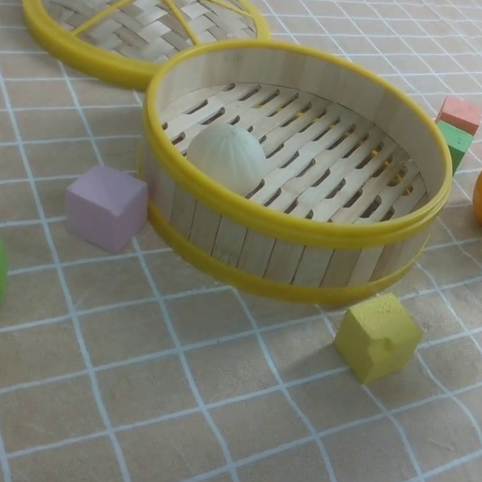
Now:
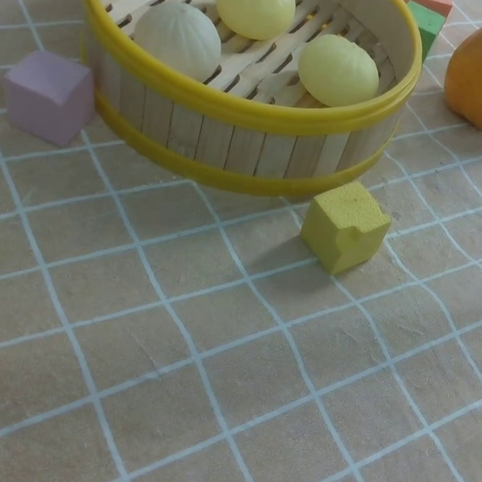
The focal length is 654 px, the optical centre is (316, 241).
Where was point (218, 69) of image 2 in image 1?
[262, 183]
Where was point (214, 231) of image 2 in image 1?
[252, 337]
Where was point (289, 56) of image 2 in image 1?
[328, 170]
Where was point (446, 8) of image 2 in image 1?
[474, 127]
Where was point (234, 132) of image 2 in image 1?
[275, 244]
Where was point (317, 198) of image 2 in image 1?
[352, 309]
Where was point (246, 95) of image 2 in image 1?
[286, 207]
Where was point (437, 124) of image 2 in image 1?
[466, 236]
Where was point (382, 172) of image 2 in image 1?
[413, 282]
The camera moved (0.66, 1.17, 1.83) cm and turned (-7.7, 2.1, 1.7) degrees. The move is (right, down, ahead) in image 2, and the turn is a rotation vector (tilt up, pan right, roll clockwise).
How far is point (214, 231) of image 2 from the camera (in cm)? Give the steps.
Same point in image 1: (252, 337)
Lens distortion: small
With the camera's turn undone = (252, 337) rotated by (7.7, -2.1, -1.7) degrees = (230, 251)
Shift in y = 251 − 231 = 20 px
Pixels from centre = 251 − 241 = 10 px
Depth = (focal length × move down − pixels from centre × move ahead) / shift = (654 × 1.17 − 10 × 1.83) / 20 = (765.18 − 18.3) / 20 = 746.88 / 20 = 37.3 cm
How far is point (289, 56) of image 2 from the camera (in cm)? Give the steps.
Same point in image 1: (328, 170)
Lens distortion: small
With the camera's turn undone = (328, 170) rotated by (7.7, -2.1, -1.7) degrees = (301, 79)
Shift in y = 79 − 56 = 23 px
Pixels from centre = 79 − 241 = -162 px
Depth = (focal length × move down − pixels from centre × move ahead) / shift = (654 × 1.17 − (-162) × 1.83) / 23 = (765.18 − (-296.46)) / 23 = 1061.64 / 23 = 46.2 cm
